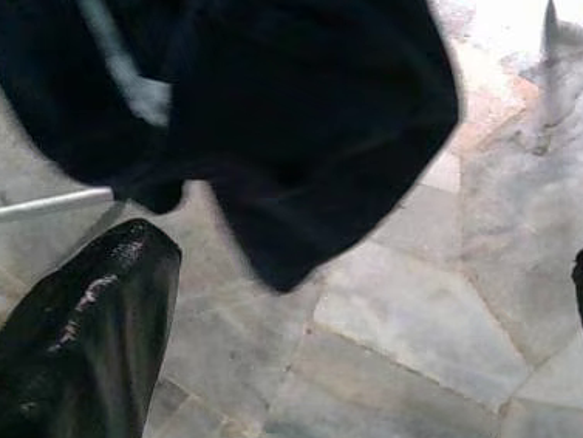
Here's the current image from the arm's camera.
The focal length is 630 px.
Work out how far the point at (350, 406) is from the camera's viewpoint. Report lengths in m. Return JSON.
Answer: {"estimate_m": 0.738}
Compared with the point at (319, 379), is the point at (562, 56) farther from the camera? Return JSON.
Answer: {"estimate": true}
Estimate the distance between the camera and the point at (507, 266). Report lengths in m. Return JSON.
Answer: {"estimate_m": 0.798}
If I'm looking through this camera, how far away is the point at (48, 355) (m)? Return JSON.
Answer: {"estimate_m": 0.065}
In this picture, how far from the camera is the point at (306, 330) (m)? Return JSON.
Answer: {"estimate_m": 0.799}
